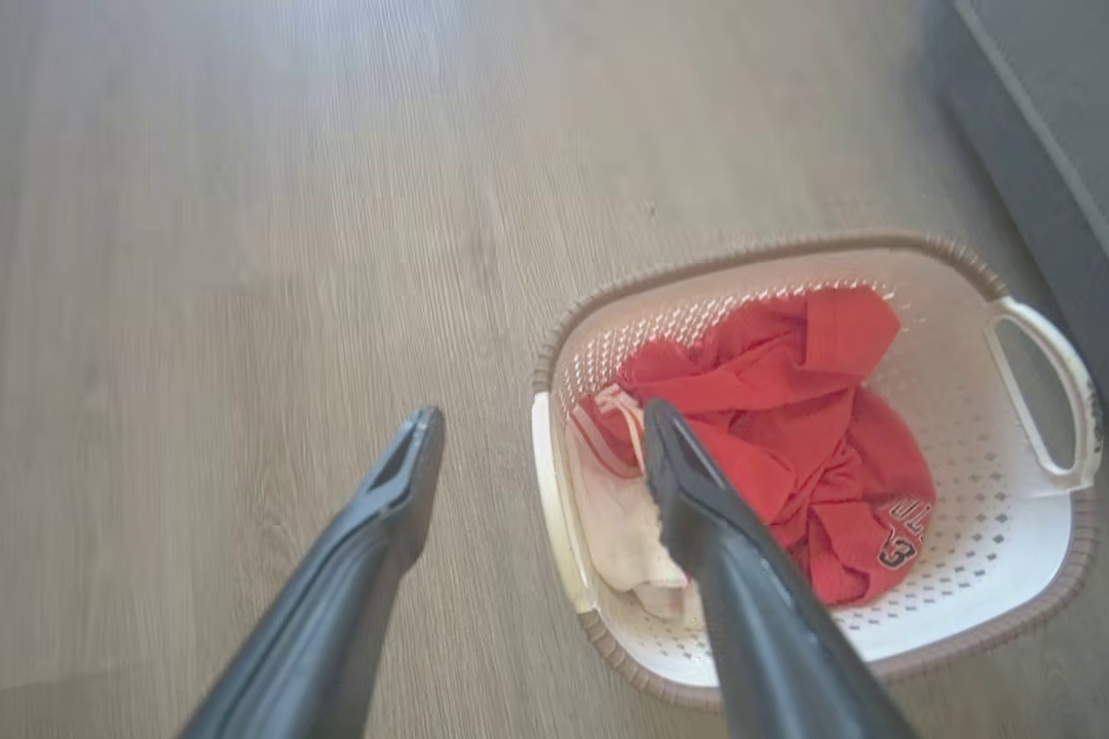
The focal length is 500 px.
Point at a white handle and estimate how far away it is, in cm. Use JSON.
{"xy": [1074, 478], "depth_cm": 26.2}
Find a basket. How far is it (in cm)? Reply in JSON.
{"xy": [1000, 568], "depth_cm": 27.9}
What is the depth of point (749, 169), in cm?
49.8
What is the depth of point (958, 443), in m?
0.332
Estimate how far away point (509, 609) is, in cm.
38.8
